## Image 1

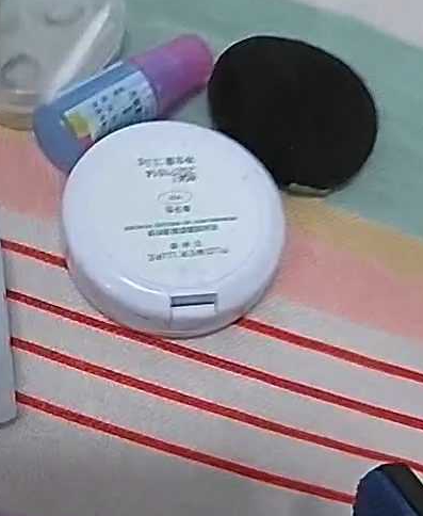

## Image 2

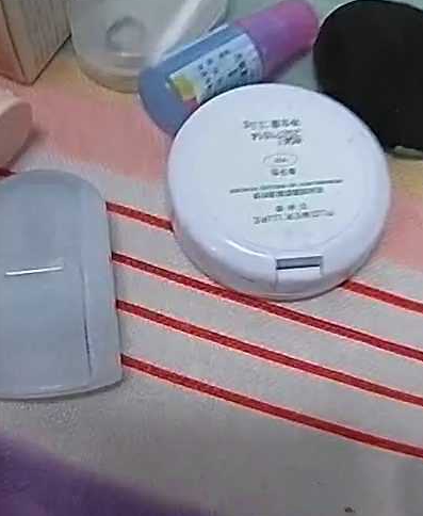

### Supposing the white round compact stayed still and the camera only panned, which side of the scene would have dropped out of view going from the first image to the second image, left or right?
right

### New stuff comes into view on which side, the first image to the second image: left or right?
left

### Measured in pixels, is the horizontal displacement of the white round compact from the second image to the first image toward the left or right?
left

